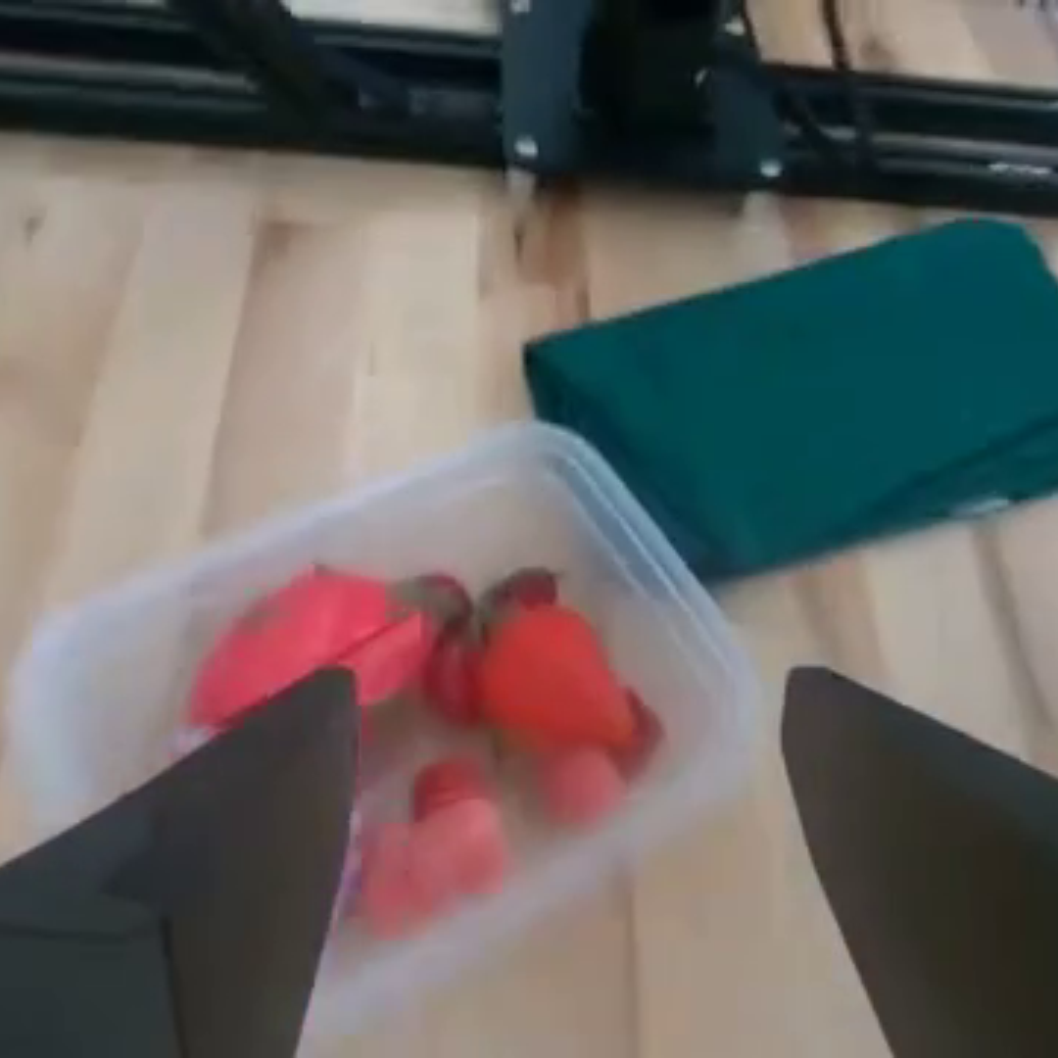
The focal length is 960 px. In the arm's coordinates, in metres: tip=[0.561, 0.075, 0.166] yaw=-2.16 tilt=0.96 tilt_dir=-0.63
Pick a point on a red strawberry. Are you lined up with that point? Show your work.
Red strawberry: at (548, 674)
Where the gripper would land, going straight down: (493, 976)
Gap right in the image ≈ 0.012 m
Gap up in the image ≈ 0.068 m
Image right, in the arm's axes = (cos(yaw), sin(yaw)) = (cos(-2.16), sin(-2.16)) = (-0.556, -0.831)
Image up, in the arm's axes = (-sin(yaw), cos(yaw)) = (0.831, -0.556)
Move = gap right × image right + gap up × image up = 0.012 × (-0.556, -0.831) + 0.068 × (0.831, -0.556) = (0.050, -0.048) m
New position = tip + move = (0.561, 0.075) + (0.050, -0.048) = (0.611, 0.027) m
Distance to move = √(0.050² + (-0.048)²) = 0.069 m
Lined up (within 0.02 m)? 0.069 ≥ 0.02, so no
